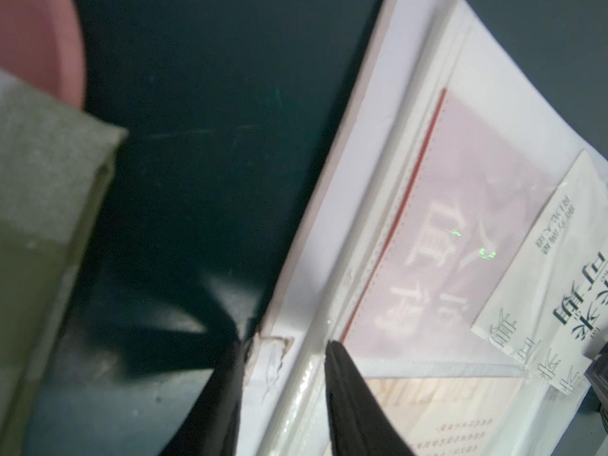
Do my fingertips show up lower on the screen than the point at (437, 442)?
no
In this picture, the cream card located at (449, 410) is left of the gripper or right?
right
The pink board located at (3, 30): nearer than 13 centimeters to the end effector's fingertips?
yes
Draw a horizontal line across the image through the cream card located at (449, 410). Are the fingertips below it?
no
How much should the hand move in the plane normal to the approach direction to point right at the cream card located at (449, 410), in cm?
9 centimeters to the right and 7 centimeters down
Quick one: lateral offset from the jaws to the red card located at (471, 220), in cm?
8 centimeters to the right
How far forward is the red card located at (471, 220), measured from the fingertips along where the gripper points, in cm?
approx. 4 centimeters
